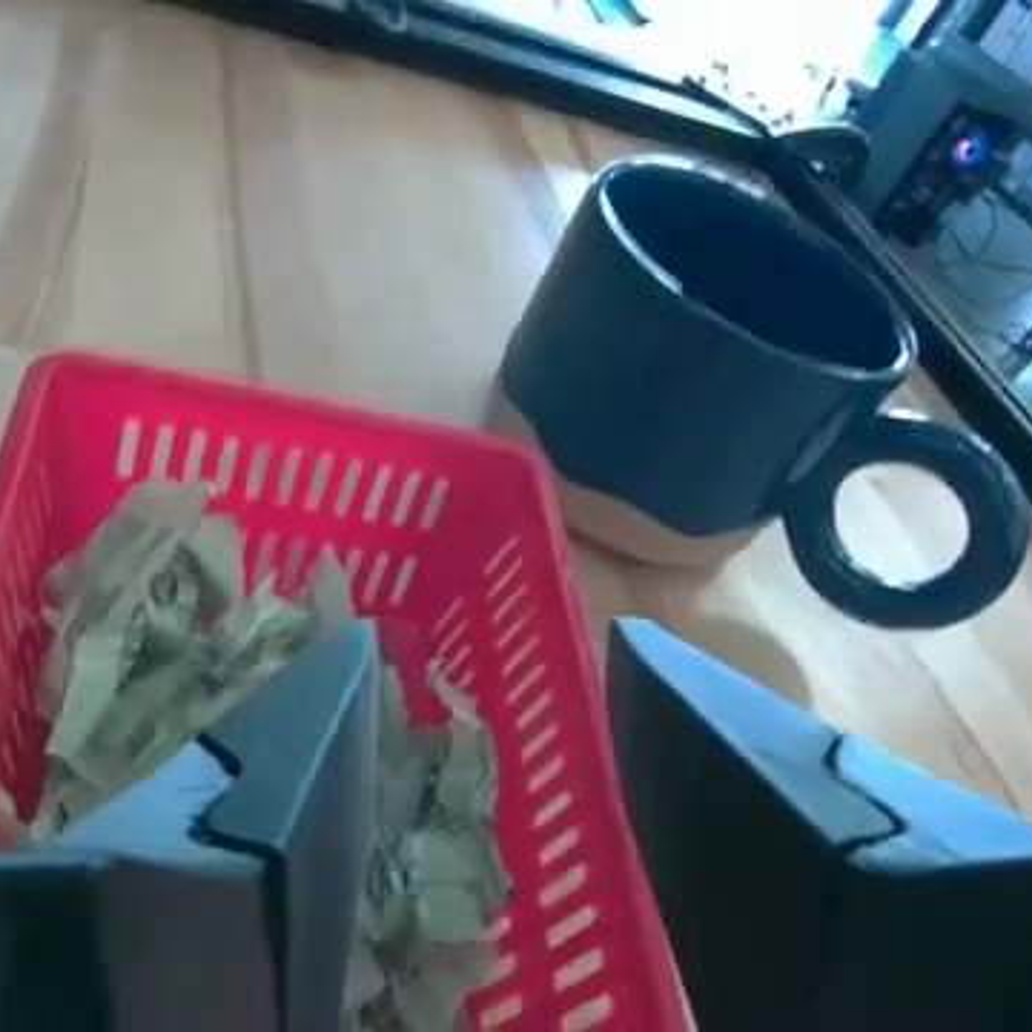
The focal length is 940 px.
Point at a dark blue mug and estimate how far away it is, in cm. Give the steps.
Position in the image: (706, 362)
Edge pixels: (534, 293), (1023, 544)
Span in pixels = √((1023 - 534)² + (544 - 293)²) = 550 px
Real span ≈ 15.1 cm
Depth = focal length × real span / span in pixels = 940 × 15.1 / 550 = 25.8 cm
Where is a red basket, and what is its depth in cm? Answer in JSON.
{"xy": [402, 491], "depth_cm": 21.5}
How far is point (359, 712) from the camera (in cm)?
8.5
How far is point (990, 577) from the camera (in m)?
0.253
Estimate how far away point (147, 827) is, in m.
0.061
